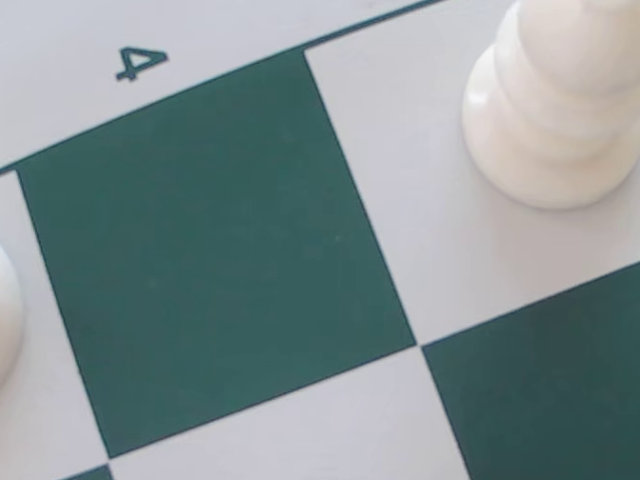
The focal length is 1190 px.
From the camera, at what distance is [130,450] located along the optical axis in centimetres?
13.0

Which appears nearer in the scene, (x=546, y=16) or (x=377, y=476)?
(x=546, y=16)

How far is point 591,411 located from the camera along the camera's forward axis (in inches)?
4.98

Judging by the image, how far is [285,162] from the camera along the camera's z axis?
134 mm

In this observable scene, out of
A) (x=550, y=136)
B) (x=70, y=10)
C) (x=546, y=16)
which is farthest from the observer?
(x=70, y=10)

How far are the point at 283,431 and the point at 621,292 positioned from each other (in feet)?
0.134

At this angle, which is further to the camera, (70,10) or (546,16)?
(70,10)

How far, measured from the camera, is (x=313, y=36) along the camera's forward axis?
5.39 inches

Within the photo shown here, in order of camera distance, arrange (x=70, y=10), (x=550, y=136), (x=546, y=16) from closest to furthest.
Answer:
1. (x=546, y=16)
2. (x=550, y=136)
3. (x=70, y=10)

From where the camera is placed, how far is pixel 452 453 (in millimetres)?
127

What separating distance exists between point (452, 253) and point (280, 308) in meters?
0.020

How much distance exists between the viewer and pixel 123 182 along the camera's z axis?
13.6 cm

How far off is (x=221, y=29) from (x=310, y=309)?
1.39 inches

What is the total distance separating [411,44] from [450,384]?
0.040 metres

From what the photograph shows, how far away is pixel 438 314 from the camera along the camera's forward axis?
0.426 ft

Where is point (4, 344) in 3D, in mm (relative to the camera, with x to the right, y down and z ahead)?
(-36, 12, 130)

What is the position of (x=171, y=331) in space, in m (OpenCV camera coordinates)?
(-0.017, 0.010, 0.132)

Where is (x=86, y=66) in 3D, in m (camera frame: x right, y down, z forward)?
(-0.028, -0.021, 0.139)

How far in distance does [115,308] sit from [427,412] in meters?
0.037

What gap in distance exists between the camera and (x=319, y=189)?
0.134 m

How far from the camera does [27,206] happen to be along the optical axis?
0.447 feet

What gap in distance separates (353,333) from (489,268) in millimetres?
17
